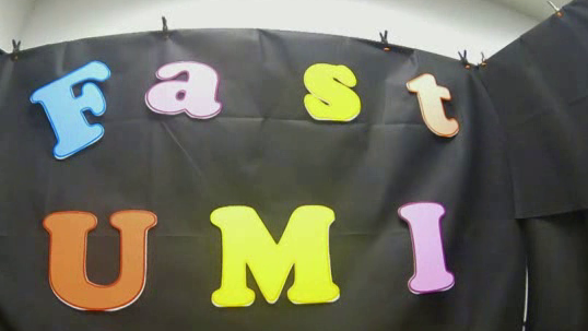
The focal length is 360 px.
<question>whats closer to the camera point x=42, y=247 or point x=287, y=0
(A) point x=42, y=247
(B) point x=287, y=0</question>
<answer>A</answer>
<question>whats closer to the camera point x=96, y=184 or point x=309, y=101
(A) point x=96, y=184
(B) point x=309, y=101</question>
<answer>A</answer>
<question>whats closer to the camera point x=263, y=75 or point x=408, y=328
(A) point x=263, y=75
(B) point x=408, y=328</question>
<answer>B</answer>
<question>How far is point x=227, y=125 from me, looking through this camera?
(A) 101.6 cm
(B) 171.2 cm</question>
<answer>A</answer>
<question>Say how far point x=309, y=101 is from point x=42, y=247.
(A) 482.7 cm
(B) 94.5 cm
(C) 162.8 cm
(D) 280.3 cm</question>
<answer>B</answer>
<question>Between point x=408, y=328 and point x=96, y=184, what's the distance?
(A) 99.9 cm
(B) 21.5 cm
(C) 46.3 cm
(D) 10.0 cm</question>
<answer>A</answer>
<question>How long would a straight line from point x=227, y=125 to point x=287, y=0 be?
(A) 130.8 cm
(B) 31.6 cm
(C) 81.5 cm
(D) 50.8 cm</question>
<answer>C</answer>
